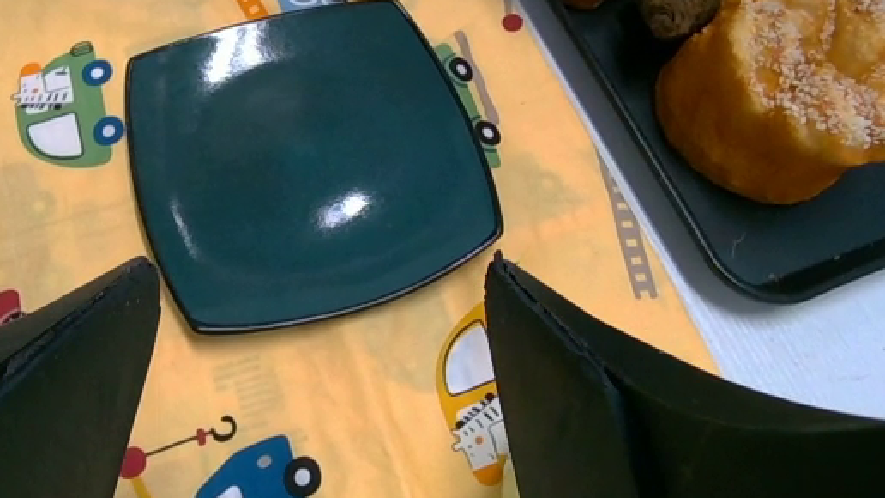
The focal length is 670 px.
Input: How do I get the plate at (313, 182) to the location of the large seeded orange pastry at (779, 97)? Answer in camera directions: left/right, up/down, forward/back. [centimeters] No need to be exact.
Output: right: 24 cm; up: 4 cm; back: 3 cm
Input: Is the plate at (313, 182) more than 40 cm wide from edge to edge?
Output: no
